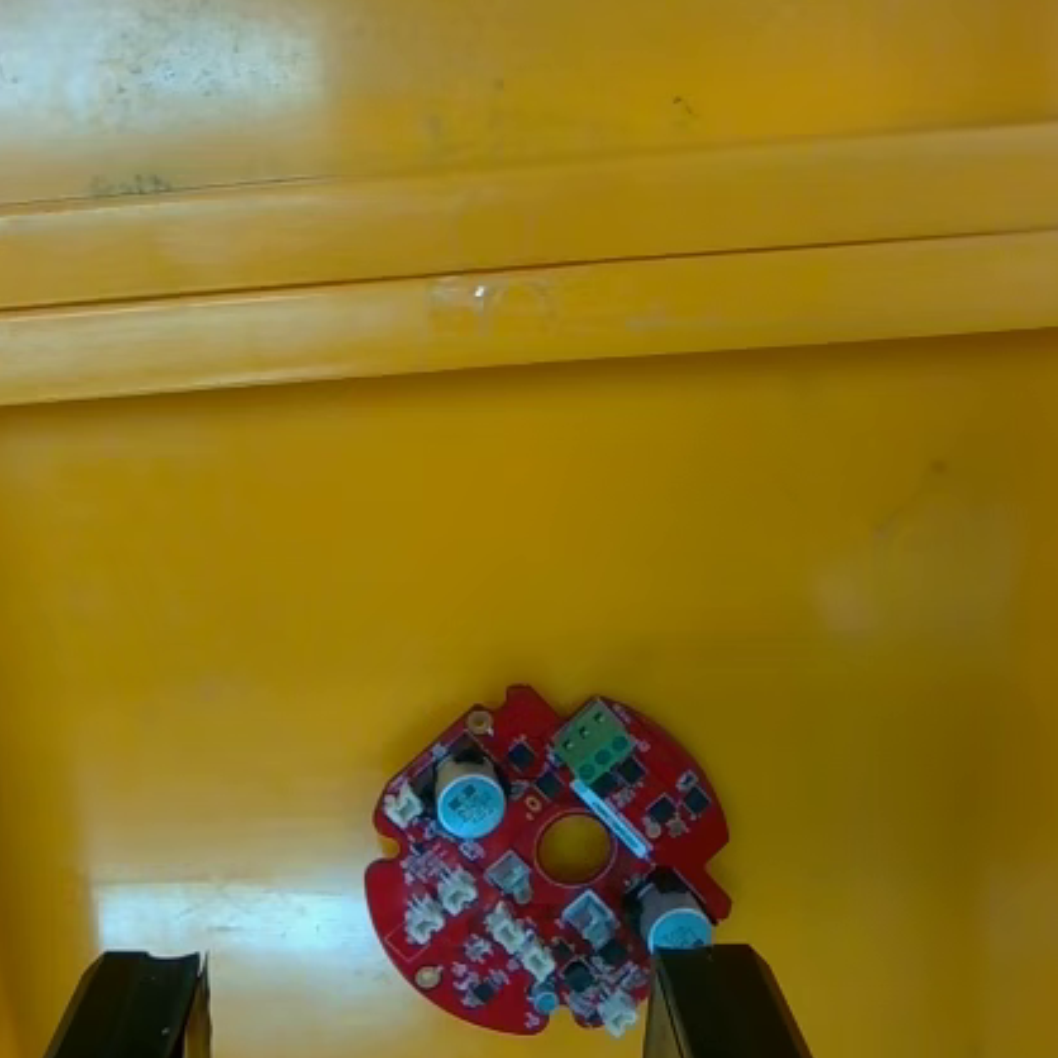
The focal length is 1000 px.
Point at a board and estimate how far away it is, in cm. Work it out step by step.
Location: (553, 856)
Edge pixels: (421, 993), (675, 739)
Apparent span = √((675 − 421)² + (993 − 739)²) = 359 px
Actual span ≈ 9.1 cm
Depth = focal length × actual span ÷ apparent span = 1000 × 9.1 ÷ 359 = 25.3 cm
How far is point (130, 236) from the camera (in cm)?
15.7
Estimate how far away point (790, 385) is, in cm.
22.4
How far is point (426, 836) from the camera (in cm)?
24.1
